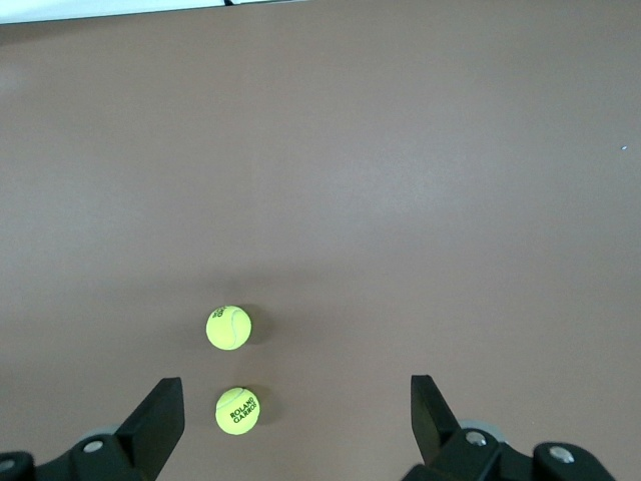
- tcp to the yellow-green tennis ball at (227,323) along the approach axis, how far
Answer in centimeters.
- around 40.1 cm
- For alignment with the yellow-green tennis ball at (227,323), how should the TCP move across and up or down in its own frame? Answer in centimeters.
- left 12.6 cm / down 10.7 cm
